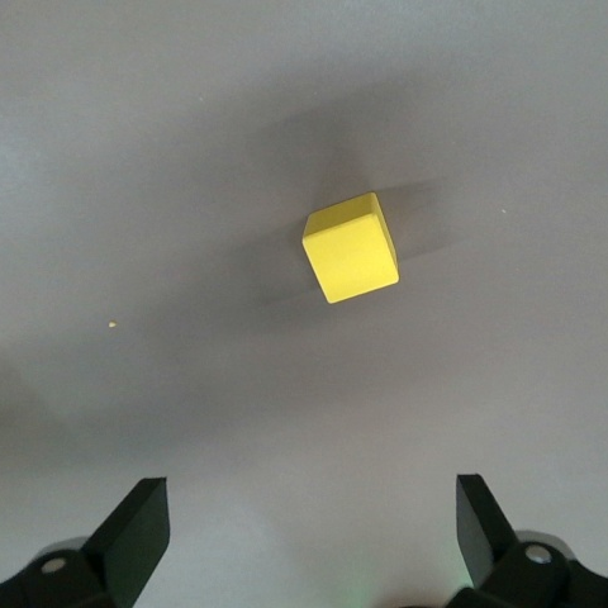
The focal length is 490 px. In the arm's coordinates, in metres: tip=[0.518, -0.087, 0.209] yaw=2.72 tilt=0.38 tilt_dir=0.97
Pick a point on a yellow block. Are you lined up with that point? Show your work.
Yellow block: at (346, 237)
Where the gripper would land: (342, 277)
Gap right in the picture ≈ 0.002 m
Gap up in the picture ≈ 0.026 m
Picture right, in the arm's axes = (cos(yaw), sin(yaw)) = (cos(2.72), sin(2.72)) = (-0.912, 0.409)
Picture up, in the arm's axes = (-sin(yaw), cos(yaw)) = (-0.409, -0.912)
Move = gap right × picture right + gap up × picture up = 0.002 × (-0.912, 0.409) + 0.026 × (-0.409, -0.912) = (-0.012, -0.023) m
Goal = tip + move = (0.518, -0.087) + (-0.012, -0.023) = (0.506, -0.110) m
Length of the move = √((-0.012)² + (-0.023)²) = 0.026 m
Lined up (within 0.02 m)? 0.026 ≥ 0.02, so no
